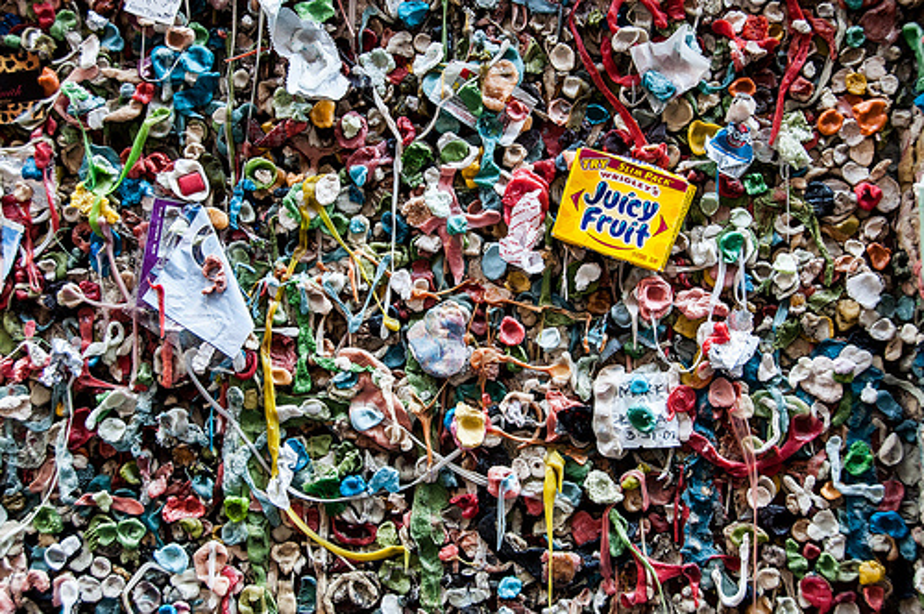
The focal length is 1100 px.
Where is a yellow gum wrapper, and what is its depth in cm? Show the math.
Position in the image: (621, 208)
Edge pixels: (562, 195), (682, 222)
Size in pixels = sqrt((682 - 562)**2 + (222 - 195)**2) = 123 px
Physical size ~ 8.7 cm
Distance = focal length * physical size / size in pixels = 1100 * 8.7 / 123 = 77.8 cm
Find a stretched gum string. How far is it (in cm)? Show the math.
Position in the image: (268, 346)
Edge pixels: (270, 476), (303, 208)
Size in pixels = sqrt((303 - 270)**2 + (476 - 208)**2) = 270 px
Physical size ~ 19.5 cm
Distance = focal length * physical size / size in pixels = 1100 * 19.5 / 270 = 79.4 cm
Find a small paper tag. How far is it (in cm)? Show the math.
Position in the image: (629, 402)
Edge pixels: (605, 368), (656, 446)
Size in pixels = sqrt((656 - 605)**2 + (446 - 368)**2) = 93 px
Physical size ~ 6.7 cm
Distance = focal length * physical size / size in pixels = 1100 * 6.7 / 93 = 79.2 cm
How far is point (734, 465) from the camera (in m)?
0.782
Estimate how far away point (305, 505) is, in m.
0.800
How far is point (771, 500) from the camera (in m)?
0.786
